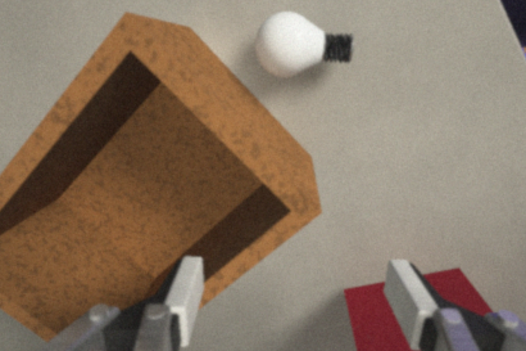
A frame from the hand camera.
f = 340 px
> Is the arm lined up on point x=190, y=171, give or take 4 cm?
Nope.
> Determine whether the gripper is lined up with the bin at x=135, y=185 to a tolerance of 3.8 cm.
Nope.
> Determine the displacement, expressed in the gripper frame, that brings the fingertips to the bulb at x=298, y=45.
Right by 0.2 cm, up by 7.5 cm, forward by 3.9 cm.
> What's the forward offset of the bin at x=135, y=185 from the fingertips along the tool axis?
6.6 cm.
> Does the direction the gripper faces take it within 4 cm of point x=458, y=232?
Nope.
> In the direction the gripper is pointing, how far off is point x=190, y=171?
6.4 cm.
